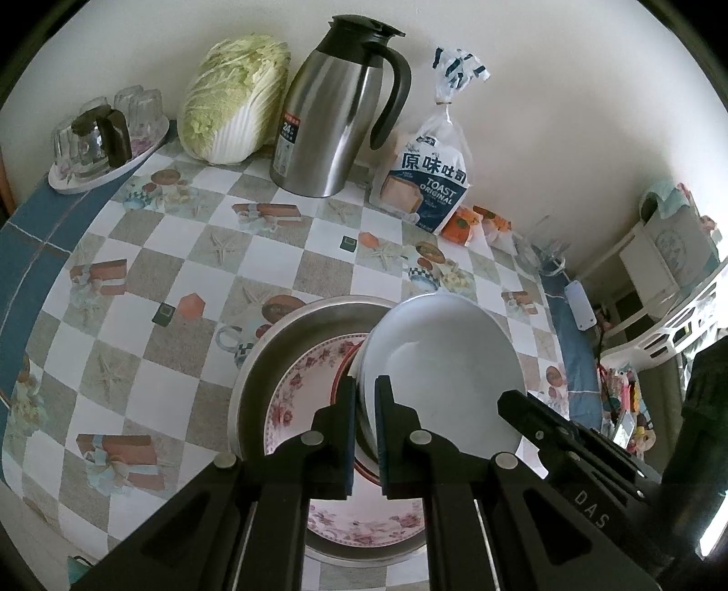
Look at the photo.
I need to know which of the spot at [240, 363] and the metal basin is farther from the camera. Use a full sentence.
Looking at the spot at [240, 363] and the metal basin, the one further back is the spot at [240, 363].
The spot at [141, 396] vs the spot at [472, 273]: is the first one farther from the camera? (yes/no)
No.
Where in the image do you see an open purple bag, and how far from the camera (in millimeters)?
I don't see the open purple bag anywhere in the frame.
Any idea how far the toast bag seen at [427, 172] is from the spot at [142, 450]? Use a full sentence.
The direct distance between the toast bag seen at [427, 172] and the spot at [142, 450] works out to 471 millimeters.
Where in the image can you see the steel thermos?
[336, 108]
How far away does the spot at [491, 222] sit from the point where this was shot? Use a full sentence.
The spot at [491, 222] is at a depth of 485 millimeters.
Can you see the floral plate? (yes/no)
Yes.
